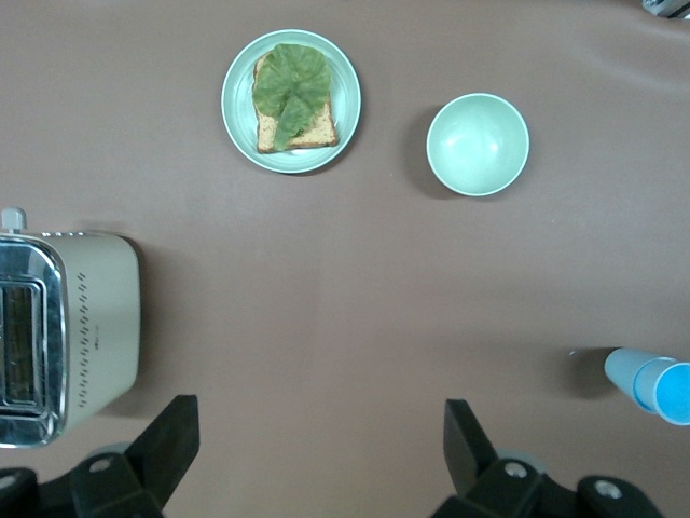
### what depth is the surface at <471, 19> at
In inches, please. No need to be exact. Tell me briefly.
Looking through the camera, the surface at <471, 19> is about 23in away.

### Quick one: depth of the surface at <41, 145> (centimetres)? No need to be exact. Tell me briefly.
The surface at <41, 145> sits 63cm from the camera.

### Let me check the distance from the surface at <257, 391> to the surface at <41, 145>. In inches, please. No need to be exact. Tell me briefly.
Measured point to point, the surface at <257, 391> and the surface at <41, 145> are 20in apart.

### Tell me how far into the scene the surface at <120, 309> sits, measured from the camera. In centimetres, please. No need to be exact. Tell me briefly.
Relative to the camera, the surface at <120, 309> sits at a depth of 58cm.

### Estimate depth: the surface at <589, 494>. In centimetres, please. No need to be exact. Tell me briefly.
Seen from the camera, the surface at <589, 494> lies at a depth of 9cm.

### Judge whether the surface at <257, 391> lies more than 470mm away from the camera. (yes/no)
Yes.

